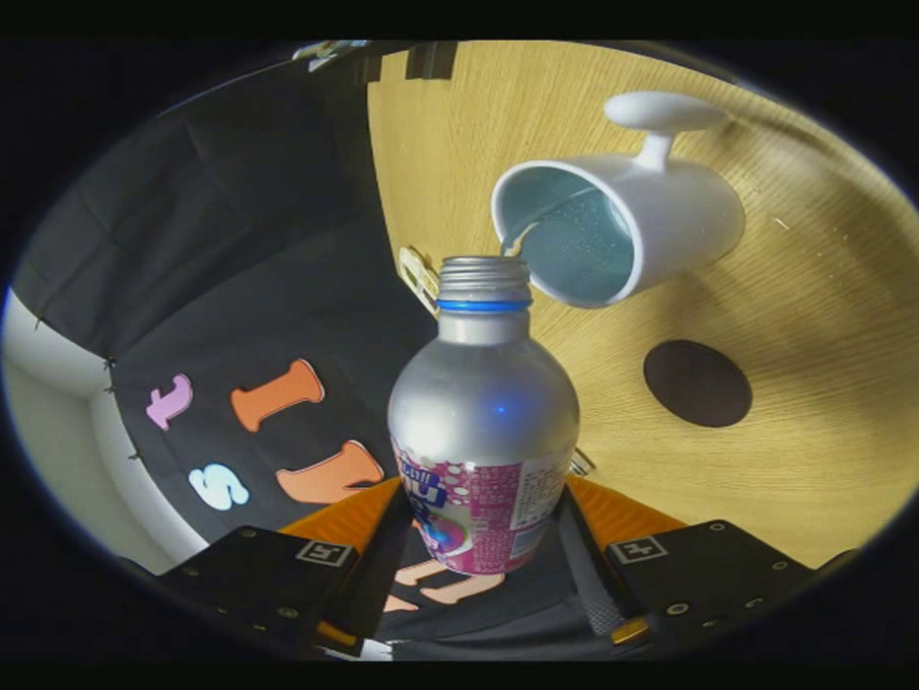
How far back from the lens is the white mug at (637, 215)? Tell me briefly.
Close to 2.5 inches.
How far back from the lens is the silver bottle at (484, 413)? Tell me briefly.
Close to 3.5 inches.
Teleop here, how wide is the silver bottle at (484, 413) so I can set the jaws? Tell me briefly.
It measures about 2.3 inches.
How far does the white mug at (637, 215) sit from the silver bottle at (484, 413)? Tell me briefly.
Just about 2.8 inches.
